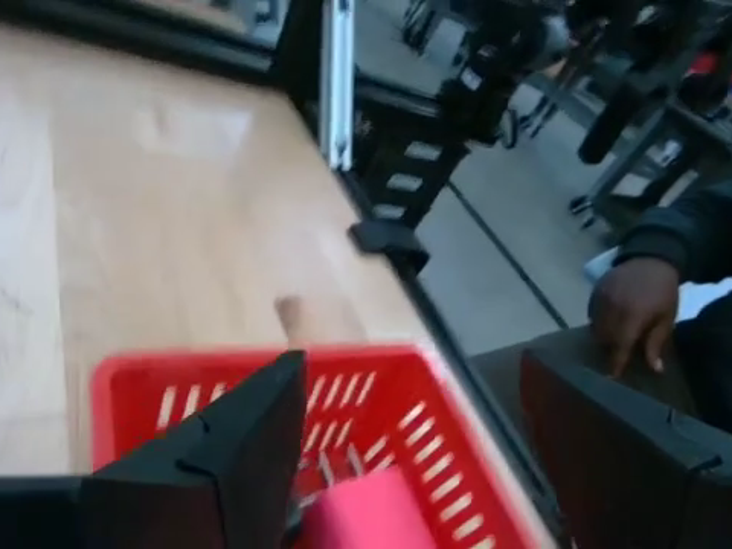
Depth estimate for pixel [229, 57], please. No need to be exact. about 412 millimetres
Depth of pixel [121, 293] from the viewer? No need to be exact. about 215 millimetres
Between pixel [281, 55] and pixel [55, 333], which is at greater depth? pixel [281, 55]
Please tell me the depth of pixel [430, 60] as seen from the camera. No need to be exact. about 3814 millimetres
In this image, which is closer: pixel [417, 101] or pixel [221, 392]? pixel [221, 392]
